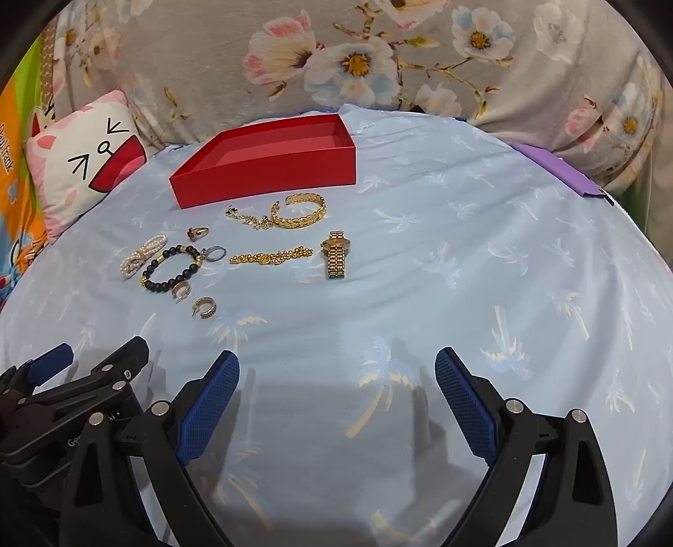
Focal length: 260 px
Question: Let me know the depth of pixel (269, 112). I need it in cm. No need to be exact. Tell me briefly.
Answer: Pixel (269, 112) is at a depth of 54 centimeters.

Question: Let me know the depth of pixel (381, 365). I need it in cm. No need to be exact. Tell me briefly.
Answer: Pixel (381, 365) is at a depth of 14 centimeters.

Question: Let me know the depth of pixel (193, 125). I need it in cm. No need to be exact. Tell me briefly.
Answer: Pixel (193, 125) is at a depth of 53 centimeters.

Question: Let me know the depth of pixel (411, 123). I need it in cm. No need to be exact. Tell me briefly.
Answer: Pixel (411, 123) is at a depth of 45 centimeters.

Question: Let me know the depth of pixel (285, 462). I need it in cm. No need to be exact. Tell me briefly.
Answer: Pixel (285, 462) is at a depth of 10 centimeters.

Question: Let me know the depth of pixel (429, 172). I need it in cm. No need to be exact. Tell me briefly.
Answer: Pixel (429, 172) is at a depth of 33 centimeters.

